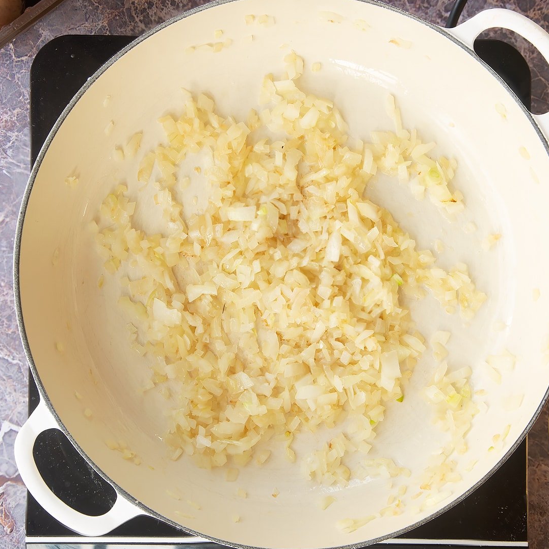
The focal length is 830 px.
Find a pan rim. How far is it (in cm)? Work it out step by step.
Position in the image: (146, 506)
Endpoints: (123, 52), (458, 502)
Span in pixels = sqrt((458 - 123)^2 + (502 - 52)^2) = 561 px
Real span: about 29.5 cm
Depth = focal length * real span / span in pixels = 830 * 29.5 / 561 = 43.6 cm
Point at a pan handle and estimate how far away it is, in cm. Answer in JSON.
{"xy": [542, 46], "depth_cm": 42.9}
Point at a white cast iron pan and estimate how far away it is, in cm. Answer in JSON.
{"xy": [359, 88], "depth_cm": 49.3}
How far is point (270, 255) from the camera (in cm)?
47.7
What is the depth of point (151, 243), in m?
0.479
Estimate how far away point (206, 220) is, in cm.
47.8
